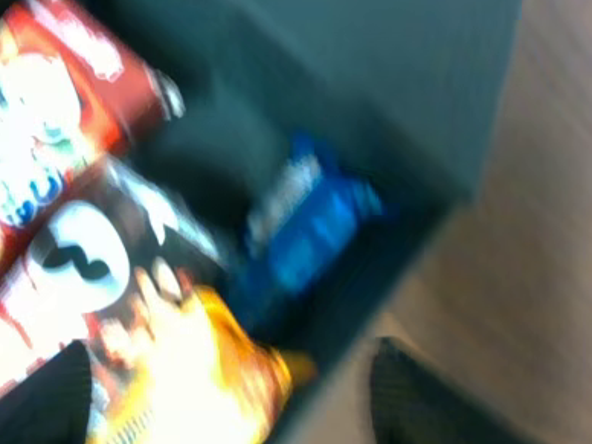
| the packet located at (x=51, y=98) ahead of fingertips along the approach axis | 11 centimetres |
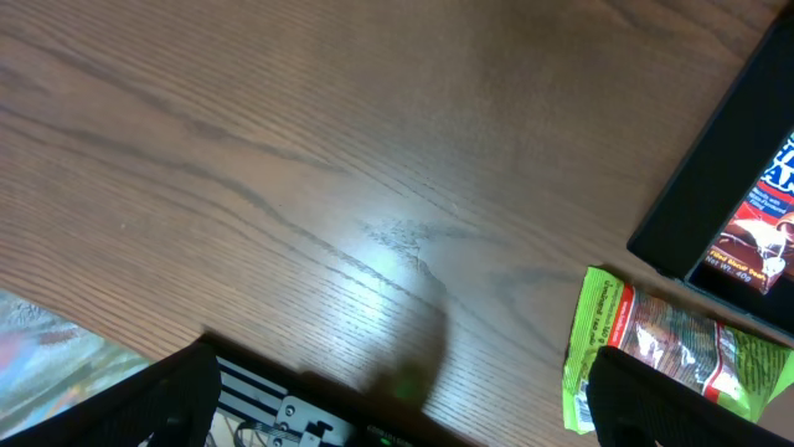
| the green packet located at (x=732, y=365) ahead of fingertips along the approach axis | 15 centimetres |
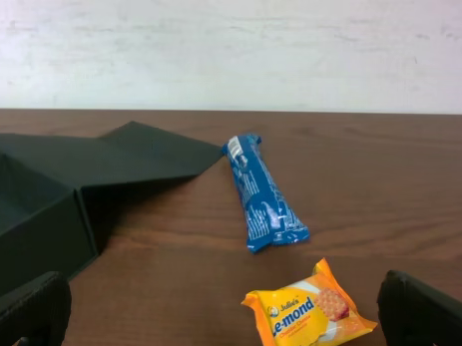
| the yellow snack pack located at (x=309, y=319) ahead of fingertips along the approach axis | 10 centimetres |
